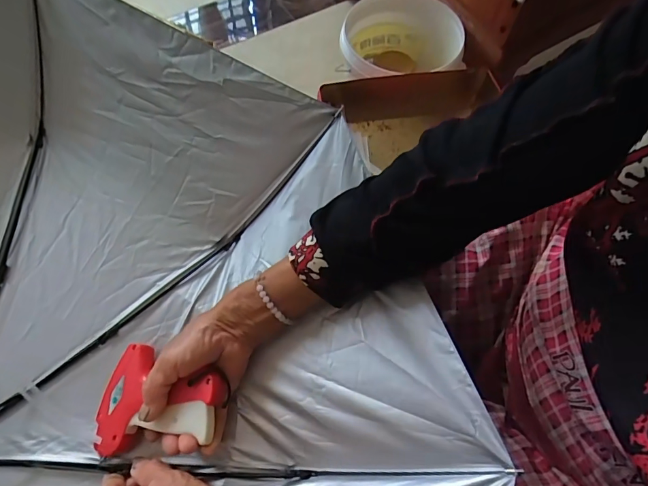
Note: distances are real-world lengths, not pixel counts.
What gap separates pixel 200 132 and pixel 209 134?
0.034ft

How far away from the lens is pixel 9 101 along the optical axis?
45.9 cm

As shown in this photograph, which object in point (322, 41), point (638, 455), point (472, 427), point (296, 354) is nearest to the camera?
point (638, 455)

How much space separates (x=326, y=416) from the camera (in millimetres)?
382

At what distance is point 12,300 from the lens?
1.435 ft

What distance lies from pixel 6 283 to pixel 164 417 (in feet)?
0.76

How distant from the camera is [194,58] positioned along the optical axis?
1.437 feet

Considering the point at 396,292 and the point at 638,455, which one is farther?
the point at 396,292

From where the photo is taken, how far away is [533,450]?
392 mm

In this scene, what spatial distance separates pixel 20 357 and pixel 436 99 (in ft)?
2.35

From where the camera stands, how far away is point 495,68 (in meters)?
0.89

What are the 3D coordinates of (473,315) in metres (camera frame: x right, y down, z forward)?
(0.158, 0.077, 0.440)

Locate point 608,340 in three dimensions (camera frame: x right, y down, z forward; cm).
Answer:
(19.9, 6.9, 29.2)

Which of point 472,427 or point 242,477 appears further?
point 242,477

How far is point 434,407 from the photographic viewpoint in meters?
0.35

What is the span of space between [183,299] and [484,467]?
0.33 m

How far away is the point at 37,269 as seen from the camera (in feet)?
1.47

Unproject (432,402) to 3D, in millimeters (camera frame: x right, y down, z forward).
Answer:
(91, 134, 350)

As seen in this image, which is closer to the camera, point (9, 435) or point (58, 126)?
point (9, 435)

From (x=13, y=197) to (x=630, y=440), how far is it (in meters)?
0.59

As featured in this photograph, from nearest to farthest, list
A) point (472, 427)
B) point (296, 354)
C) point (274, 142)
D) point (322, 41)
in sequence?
point (472, 427) < point (296, 354) < point (274, 142) < point (322, 41)

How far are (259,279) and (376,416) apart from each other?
16.2 centimetres

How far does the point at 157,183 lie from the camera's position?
1.549 feet
